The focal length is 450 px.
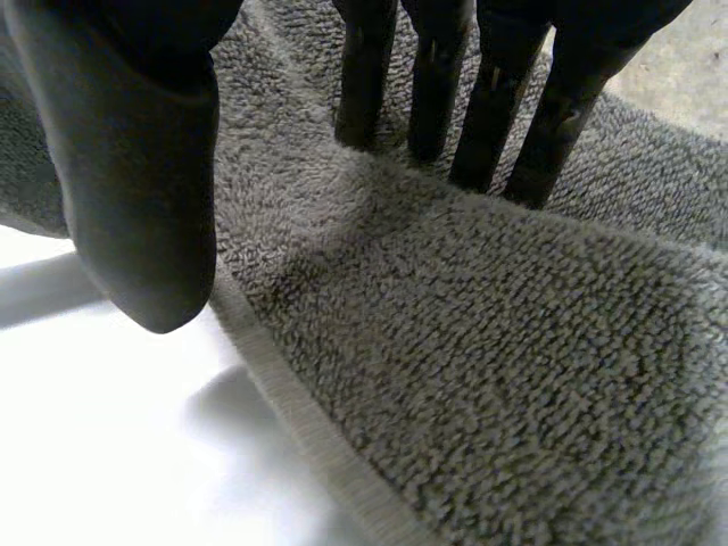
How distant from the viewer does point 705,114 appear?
20.47 inches

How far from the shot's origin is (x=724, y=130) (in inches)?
20.27

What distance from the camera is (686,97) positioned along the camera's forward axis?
525mm

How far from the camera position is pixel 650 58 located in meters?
0.53

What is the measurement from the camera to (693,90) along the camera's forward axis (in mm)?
521

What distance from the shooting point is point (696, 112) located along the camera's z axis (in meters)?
0.52

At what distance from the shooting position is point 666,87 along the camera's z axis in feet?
1.75
